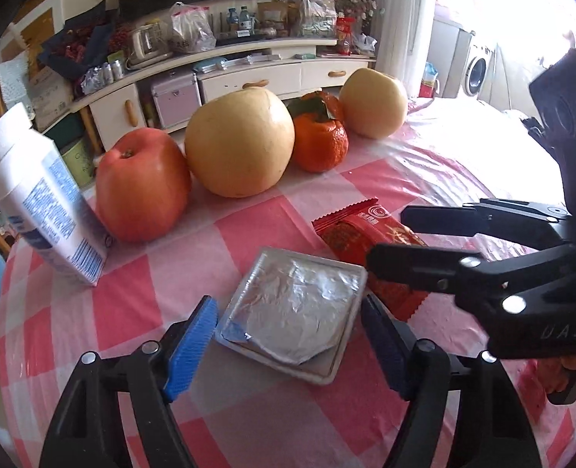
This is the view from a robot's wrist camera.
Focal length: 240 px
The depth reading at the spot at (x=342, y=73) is 1.221 m.
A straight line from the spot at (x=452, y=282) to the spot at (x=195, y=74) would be 1.187 m long.
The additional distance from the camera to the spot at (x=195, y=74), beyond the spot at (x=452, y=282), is 0.776 m.
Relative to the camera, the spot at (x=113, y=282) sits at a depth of 0.132 m.
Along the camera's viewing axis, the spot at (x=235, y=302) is 0.117 m out.
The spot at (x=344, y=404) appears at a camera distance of 0.092 m.
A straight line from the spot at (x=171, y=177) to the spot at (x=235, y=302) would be 0.086 m long.
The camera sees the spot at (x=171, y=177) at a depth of 0.132 m.
